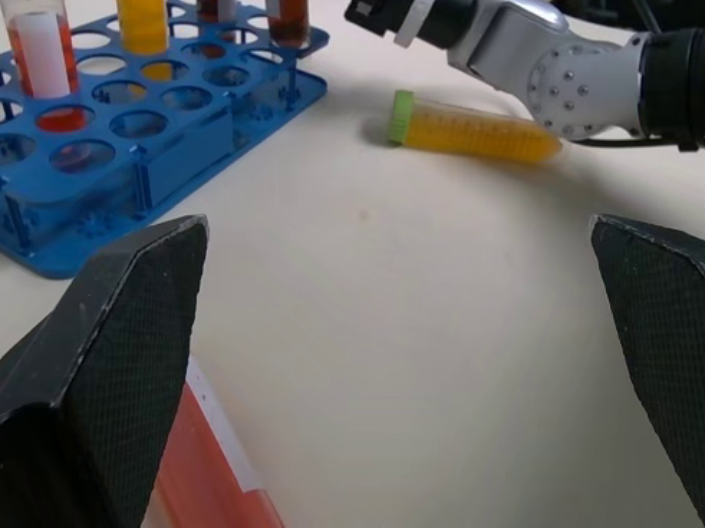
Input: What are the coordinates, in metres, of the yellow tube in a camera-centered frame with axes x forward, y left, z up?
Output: (0.365, -0.050, 0.039)
